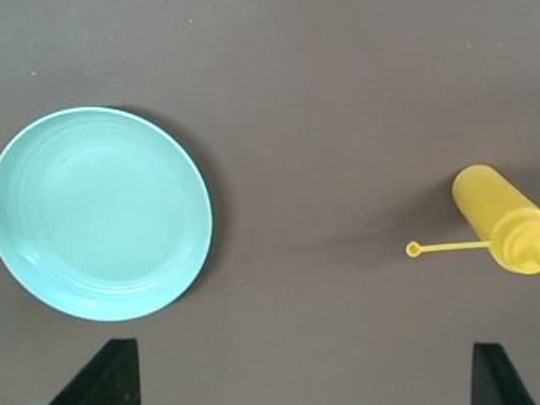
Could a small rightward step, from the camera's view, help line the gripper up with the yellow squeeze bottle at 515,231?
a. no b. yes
b
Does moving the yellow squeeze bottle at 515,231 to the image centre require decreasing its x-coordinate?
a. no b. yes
b
